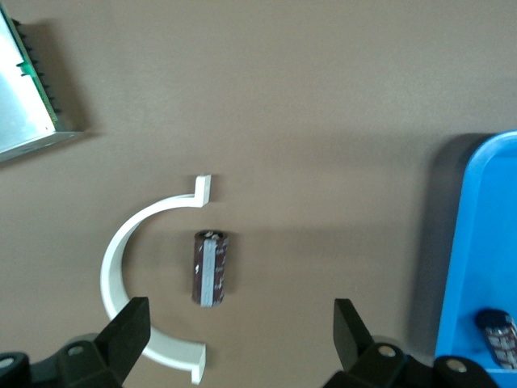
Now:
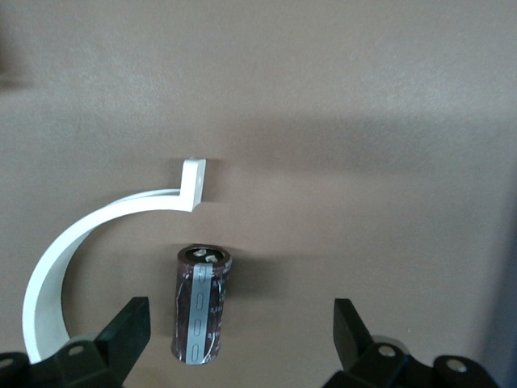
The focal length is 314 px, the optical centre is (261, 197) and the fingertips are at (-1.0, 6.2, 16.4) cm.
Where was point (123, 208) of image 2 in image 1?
[159, 207]
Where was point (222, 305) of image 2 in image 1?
[223, 266]
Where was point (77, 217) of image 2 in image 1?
[131, 214]
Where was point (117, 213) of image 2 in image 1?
[155, 211]
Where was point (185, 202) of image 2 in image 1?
[198, 202]
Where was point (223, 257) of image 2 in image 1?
[223, 236]
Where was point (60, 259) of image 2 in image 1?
[121, 242]
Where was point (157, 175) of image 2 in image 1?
[181, 185]
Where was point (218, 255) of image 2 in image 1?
[220, 235]
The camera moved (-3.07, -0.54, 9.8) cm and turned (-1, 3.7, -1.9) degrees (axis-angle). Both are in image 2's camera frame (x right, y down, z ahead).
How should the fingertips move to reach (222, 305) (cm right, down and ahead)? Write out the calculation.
In image 1: (223, 266)
Lens distortion: small
Corrected for the turn = (223, 266) rotated by (1, -3.7, 1.9) degrees = (200, 259)
Parallax in y = 259 - 305 = -46 px
Pixels from centre = 259 - 197 = 62 px
Depth = (focal length · move down - pixels from centre · move ahead) / parallax = (314 · (-0.54) - 62 · 9.8) / (-46) = (-169.56 - 607.6) / (-46) = -777.16 / (-46) = 16.9 cm
Right of the camera = (x - centre x) · depth / focal length = (222 - 261) · 16.9 / 314 = -2.1 cm
Down from the camera = (y - centre y) · depth / focal length = (305 - 197) · 16.9 / 314 = 5.8 cm
Offset = (right, down, depth) - fingertips = (-2.1, 5.8, 16.9) - (-1.0, 6.2, 16.4) = (-1.1, -0.4, 0.5) cm
Between the fingers? maybe
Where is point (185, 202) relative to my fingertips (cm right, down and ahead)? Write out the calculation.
In image 1: (198, 202)
Lens distortion: small
Corrected for the turn = (198, 202) rotated by (1, -3.7, 1.9) degrees = (177, 194)
Parallax in x = 177 - 185 = -8 px, too small to triangulate
Estimated depth ≈ 15.5 cm
Right of the camera = (x - centre x) · depth / focal length = (185 - 261) · 15.5 / 314 = -3.8 cm
Down from the camera = (y - centre y) · depth / focal length = (202 - 197) · 15.5 / 314 = 0.2 cm
Offset = (right, down, depth) - fingertips = (-3.8, 0.2, 15.5) - (-1.0, 6.2, 16.4) = (-2.8, -6.0, -0.9) cm
Between the fingers? no
